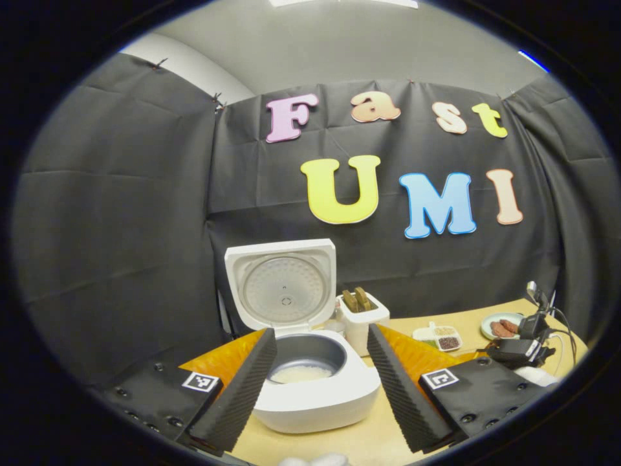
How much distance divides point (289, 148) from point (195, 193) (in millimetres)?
547

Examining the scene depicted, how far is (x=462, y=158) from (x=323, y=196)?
74.8 centimetres

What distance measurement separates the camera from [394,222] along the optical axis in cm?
85.5

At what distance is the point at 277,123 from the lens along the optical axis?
98.3cm

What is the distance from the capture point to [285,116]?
3.193ft

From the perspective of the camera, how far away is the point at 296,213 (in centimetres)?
94.2

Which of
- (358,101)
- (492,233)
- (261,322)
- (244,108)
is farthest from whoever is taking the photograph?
(244,108)

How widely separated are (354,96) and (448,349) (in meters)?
1.363

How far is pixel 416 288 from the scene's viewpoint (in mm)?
836

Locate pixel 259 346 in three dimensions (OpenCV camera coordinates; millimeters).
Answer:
(-34, 82, 110)

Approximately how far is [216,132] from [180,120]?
296 millimetres

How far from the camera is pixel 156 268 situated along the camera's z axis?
2.185 ft

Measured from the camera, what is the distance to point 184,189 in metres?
0.860

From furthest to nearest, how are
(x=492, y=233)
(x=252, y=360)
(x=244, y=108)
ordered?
(x=244, y=108) → (x=492, y=233) → (x=252, y=360)

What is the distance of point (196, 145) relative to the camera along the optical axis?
0.922 meters

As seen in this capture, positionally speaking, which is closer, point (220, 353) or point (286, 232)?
point (220, 353)

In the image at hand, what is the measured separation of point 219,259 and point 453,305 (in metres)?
1.243

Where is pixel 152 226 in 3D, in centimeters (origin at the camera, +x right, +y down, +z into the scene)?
(-65.8, -3.2, 67.3)

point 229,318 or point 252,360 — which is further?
point 229,318

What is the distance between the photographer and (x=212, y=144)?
104.7 cm

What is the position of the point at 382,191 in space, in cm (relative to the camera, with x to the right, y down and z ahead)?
(31.8, -21.2, 85.9)

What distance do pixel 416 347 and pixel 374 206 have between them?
829 mm
